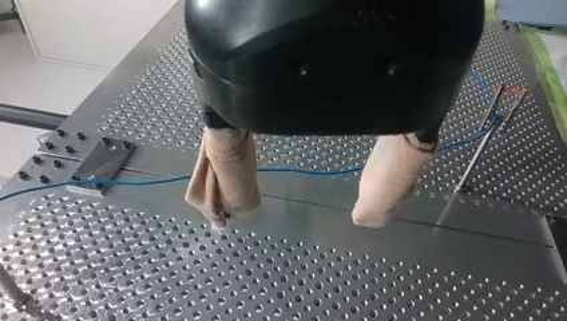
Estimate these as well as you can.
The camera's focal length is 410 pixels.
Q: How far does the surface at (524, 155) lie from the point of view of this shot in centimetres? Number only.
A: 64.1
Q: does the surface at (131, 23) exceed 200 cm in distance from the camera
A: no
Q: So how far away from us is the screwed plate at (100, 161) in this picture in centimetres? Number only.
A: 55.4
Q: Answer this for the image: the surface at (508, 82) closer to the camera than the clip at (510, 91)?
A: no
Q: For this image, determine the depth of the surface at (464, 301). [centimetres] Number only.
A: 45.1
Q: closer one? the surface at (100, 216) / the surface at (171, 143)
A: surface at (100, 216)
